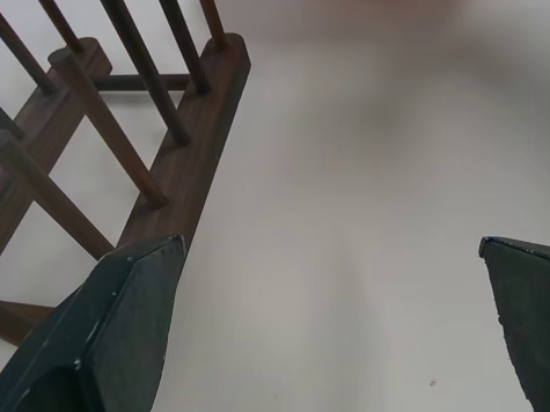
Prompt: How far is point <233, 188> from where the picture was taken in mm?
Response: 203 millimeters

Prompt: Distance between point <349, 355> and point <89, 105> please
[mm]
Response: 113 millimeters

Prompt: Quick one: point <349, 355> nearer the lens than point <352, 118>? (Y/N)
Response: Y

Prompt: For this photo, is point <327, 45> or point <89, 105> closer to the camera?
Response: point <89, 105>

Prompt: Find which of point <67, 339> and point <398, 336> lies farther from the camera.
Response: point <398, 336>

